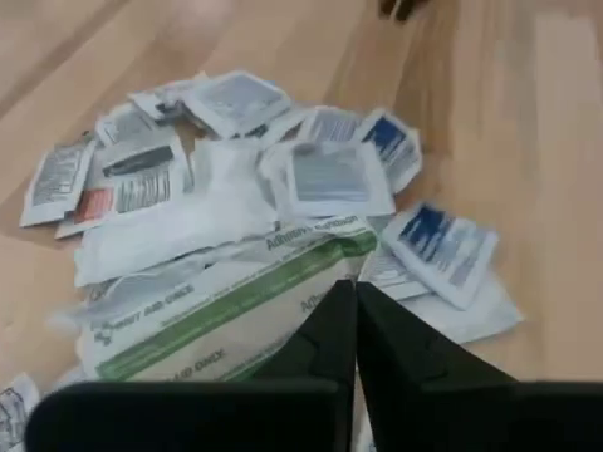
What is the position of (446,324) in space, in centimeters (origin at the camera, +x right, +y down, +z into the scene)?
(6.0, 4.1, 16.6)

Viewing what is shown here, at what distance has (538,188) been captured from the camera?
0.689 feet

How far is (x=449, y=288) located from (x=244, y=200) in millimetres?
99

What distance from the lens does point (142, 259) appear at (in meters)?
0.178

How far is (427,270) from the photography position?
175 mm

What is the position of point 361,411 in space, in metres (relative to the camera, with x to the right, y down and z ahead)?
(0.022, 0.067, 0.146)

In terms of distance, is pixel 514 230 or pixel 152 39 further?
pixel 152 39

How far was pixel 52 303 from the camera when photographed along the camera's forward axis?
6.90 inches

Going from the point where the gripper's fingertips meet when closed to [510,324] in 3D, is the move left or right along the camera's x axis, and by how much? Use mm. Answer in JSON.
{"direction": "right", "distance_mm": 73}

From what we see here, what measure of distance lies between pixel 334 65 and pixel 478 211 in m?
0.139

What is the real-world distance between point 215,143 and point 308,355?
0.563ft

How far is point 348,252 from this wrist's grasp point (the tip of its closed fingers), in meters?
0.068

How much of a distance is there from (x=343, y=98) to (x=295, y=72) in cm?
4.0

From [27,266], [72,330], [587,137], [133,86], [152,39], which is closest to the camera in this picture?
[72,330]

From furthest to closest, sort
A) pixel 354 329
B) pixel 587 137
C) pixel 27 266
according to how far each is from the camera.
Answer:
pixel 587 137 > pixel 27 266 > pixel 354 329

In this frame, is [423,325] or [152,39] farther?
[152,39]

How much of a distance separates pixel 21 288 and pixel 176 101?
12.8 cm

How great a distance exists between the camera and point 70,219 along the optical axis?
0.652 ft

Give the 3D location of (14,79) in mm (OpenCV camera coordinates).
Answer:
(-183, -93, 265)

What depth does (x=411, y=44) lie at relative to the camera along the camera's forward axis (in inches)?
11.27

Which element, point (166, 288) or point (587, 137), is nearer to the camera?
point (166, 288)

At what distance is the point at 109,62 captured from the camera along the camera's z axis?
27.5 centimetres

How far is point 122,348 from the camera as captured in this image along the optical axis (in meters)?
0.155

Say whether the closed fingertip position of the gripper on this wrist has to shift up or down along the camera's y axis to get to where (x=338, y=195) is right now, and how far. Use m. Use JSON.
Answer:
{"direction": "up", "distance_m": 0.033}

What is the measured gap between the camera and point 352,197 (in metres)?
0.194

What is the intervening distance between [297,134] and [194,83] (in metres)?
0.080

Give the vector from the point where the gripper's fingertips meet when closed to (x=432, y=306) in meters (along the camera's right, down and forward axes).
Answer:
(0.040, 0.015, 0.060)
